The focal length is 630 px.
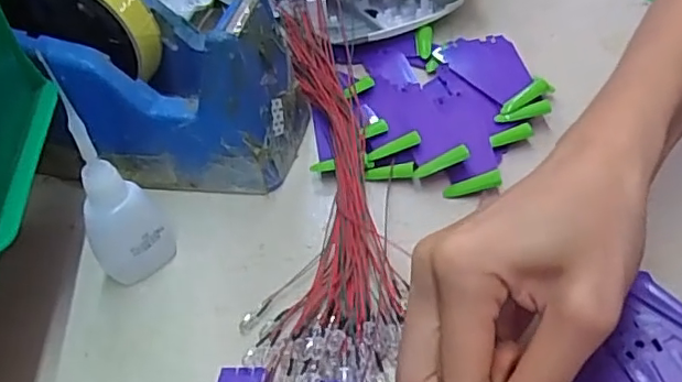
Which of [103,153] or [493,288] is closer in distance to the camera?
[493,288]

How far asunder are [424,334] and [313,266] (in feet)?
0.290

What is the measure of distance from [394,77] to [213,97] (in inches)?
5.24

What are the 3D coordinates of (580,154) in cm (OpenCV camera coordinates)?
(9.2, -1.4, 23.7)

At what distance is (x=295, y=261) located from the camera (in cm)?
31.4

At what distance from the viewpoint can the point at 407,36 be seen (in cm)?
42.2

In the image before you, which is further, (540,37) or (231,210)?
(540,37)

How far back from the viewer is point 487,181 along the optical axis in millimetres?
328

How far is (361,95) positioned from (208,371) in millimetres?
185

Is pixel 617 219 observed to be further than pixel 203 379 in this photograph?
No

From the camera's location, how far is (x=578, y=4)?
0.447 metres

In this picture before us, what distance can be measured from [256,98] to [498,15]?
0.214 m

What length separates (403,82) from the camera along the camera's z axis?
392 millimetres

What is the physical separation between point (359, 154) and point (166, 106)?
0.103 m

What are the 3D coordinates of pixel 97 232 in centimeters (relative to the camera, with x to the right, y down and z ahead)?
(-11.1, 1.9, 29.2)

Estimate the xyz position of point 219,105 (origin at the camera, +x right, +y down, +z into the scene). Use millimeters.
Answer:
(-59, -42, 311)

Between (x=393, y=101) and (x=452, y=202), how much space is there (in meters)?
0.082

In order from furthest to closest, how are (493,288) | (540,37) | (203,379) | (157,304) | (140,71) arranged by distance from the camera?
(540,37) > (140,71) > (157,304) > (203,379) > (493,288)

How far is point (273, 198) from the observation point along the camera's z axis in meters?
0.349

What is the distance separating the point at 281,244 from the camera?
0.323 metres

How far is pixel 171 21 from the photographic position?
13.98 inches

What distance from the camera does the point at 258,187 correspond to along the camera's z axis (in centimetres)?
34.5

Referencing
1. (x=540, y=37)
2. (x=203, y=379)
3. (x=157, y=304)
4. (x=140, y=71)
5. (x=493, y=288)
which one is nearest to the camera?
(x=493, y=288)
